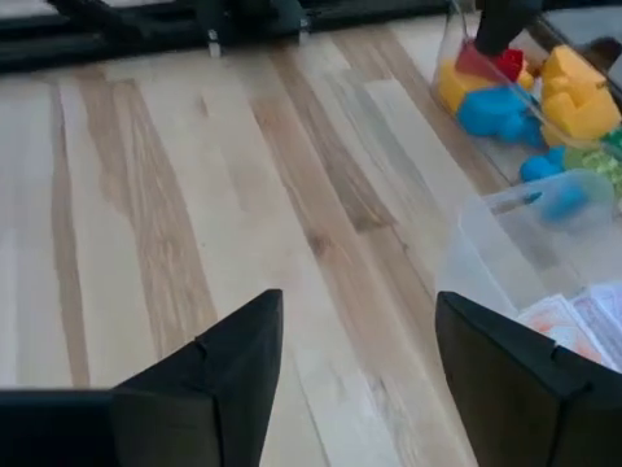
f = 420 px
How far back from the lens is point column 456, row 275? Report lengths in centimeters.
It's roughly 32.2cm from the lens.
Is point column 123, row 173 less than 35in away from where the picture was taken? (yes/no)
Yes.
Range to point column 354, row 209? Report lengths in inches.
Close to 15.0in.
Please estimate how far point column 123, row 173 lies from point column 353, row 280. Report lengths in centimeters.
I get 22.7cm.
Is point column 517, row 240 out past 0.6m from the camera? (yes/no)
No.
